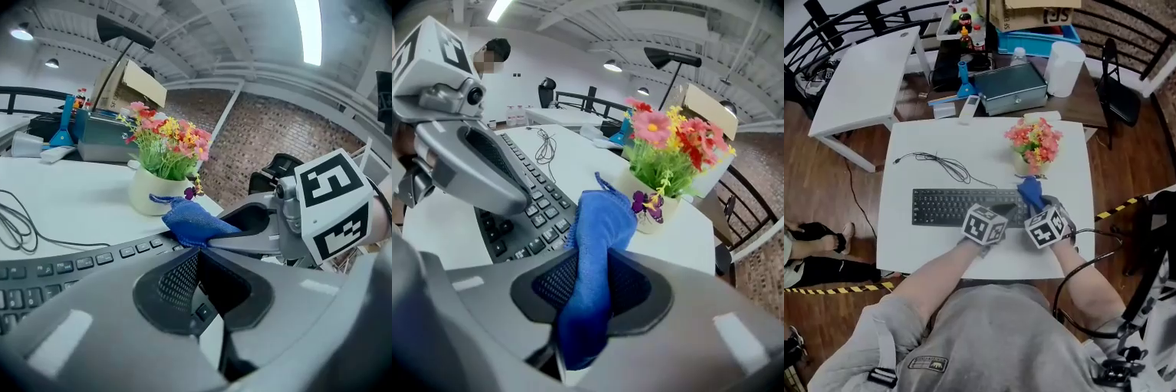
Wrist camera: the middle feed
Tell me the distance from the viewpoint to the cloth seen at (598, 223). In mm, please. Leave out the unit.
109
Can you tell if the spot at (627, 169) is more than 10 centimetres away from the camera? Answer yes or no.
yes
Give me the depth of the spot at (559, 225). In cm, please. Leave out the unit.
13.7
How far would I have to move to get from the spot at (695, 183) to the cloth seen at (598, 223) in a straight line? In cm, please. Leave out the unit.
47.5
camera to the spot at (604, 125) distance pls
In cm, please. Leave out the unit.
53.5
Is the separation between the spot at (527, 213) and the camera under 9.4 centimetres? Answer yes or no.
no
